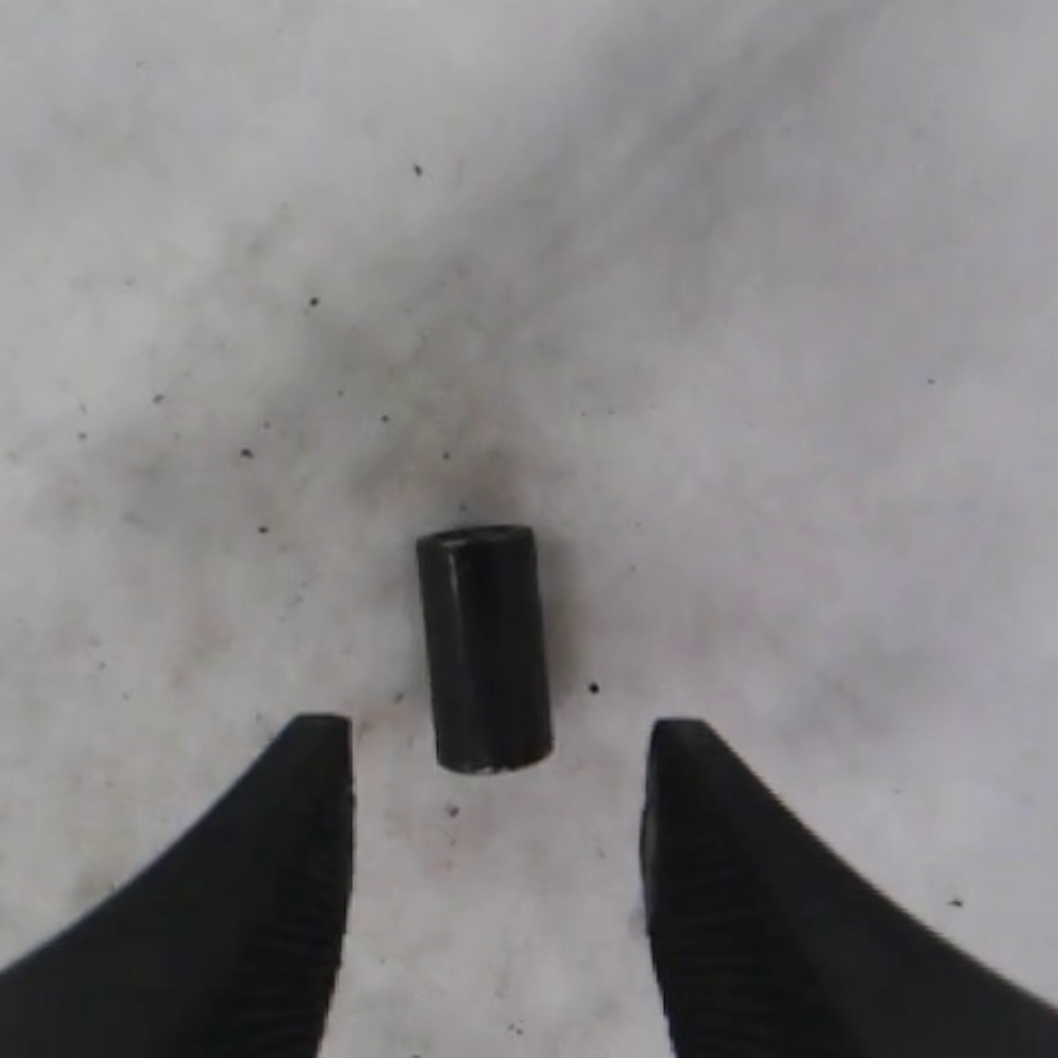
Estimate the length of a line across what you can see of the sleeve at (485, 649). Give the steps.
Physical span ≈ 1.7 cm
Edge pixels: (426, 655), (542, 644)
Span in pixels = √((542 - 426)² + (655 - 644)²) = 117 px
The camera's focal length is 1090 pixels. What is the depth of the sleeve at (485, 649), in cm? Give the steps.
Distance from the camera = focal length · physical span / span in pixels = 1090 · 1.7 / 117 = 15.8 cm
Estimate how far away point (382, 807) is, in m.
0.17
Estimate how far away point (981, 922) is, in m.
0.18
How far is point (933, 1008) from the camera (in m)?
0.07
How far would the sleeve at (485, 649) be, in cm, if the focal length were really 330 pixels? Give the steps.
Distance from the camera = focal length · physical span / span in pixels = 330 · 1.7 / 117 = 4.8 cm
